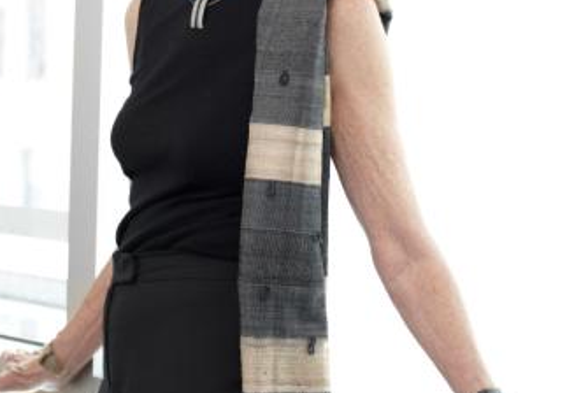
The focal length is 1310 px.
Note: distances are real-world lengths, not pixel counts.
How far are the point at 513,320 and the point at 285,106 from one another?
0.47 meters

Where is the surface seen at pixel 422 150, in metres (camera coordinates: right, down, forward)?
(0.17, -0.06, 1.77)

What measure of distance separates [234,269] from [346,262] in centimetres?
38

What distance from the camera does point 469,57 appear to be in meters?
1.72

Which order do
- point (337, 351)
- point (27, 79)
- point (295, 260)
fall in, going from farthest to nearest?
point (27, 79)
point (337, 351)
point (295, 260)

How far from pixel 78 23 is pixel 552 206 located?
76 cm

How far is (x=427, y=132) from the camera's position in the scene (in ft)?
5.78

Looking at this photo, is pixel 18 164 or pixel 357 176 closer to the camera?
pixel 357 176

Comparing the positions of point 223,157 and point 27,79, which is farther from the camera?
point 27,79

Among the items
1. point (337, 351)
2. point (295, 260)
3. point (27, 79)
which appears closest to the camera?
point (295, 260)

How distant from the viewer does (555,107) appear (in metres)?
1.65

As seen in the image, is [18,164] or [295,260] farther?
[18,164]

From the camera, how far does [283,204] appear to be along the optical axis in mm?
1471

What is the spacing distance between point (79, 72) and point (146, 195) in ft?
1.41

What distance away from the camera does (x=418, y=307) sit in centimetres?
144

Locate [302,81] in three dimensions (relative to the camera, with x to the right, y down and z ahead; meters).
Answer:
(0.01, -0.13, 1.45)

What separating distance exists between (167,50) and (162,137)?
112 millimetres

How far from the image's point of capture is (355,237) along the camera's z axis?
1.87 m

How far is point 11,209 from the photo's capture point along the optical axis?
2.29 metres

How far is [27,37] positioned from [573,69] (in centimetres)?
102

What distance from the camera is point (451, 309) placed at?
1422mm

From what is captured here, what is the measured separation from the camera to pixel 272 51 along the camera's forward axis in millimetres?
1475

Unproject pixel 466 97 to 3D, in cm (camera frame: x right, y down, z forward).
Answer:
(23, -13, 173)
